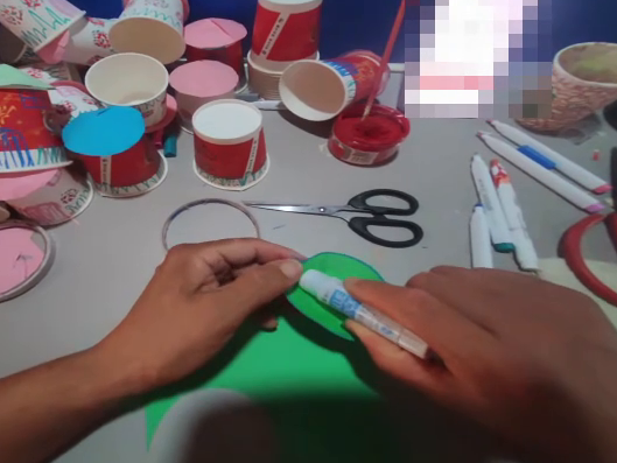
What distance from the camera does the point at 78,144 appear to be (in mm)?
236

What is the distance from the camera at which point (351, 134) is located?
0.337 meters

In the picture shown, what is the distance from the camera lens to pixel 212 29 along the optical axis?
293mm

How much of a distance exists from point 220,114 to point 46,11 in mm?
189

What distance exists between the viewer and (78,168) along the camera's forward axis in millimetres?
279

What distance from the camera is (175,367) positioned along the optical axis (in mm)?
188

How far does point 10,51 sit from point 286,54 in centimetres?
28.7

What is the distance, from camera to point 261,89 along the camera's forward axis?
363 millimetres

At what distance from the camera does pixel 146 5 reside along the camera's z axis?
248 mm

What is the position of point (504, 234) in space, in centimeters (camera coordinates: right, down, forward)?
(14.5, -0.2, 33.4)

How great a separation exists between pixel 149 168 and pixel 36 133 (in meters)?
0.093

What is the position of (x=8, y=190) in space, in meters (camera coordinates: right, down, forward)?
(-0.211, -0.033, 0.225)

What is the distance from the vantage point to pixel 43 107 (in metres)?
0.219

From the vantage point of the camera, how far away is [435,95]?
1.225 feet

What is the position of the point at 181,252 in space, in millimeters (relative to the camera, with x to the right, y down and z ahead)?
(-73, 17, 214)
